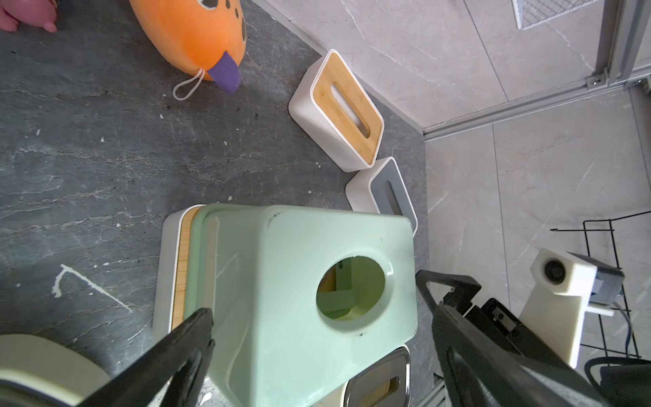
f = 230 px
fingertip move to the orange fish (L/R, U/D, F/B):
Left by 12.1 cm, up by 11.9 cm, forward by 19.2 cm.
